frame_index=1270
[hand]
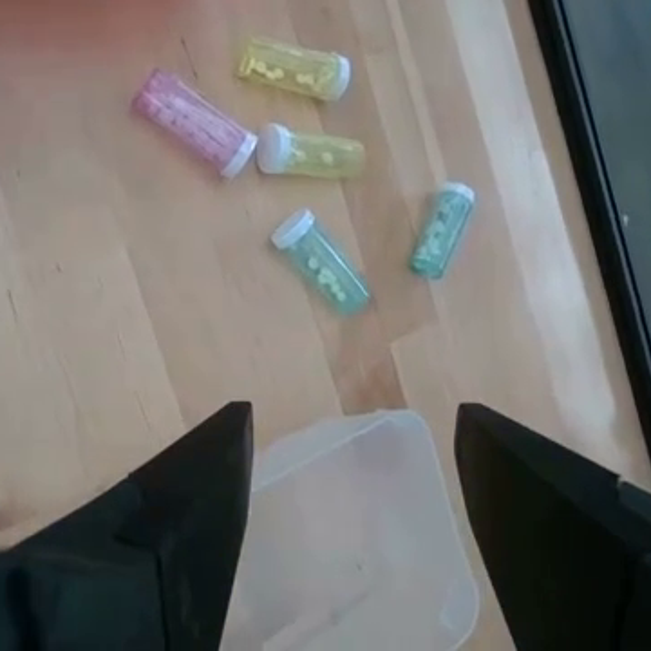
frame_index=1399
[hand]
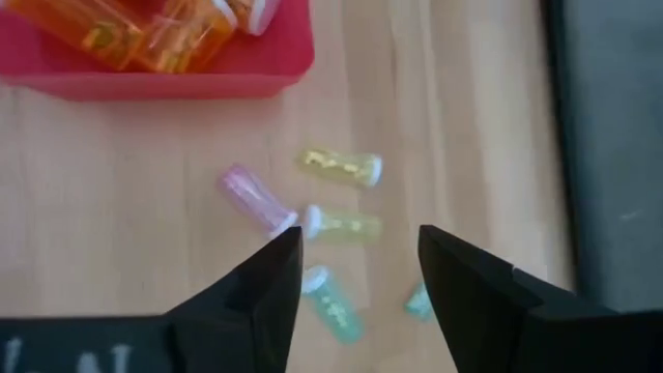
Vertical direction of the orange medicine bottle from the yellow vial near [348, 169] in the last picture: up
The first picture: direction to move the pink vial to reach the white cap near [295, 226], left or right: right
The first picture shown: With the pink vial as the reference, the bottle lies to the right in the picture.
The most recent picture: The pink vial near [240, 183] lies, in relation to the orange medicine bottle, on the right side of it in the image.
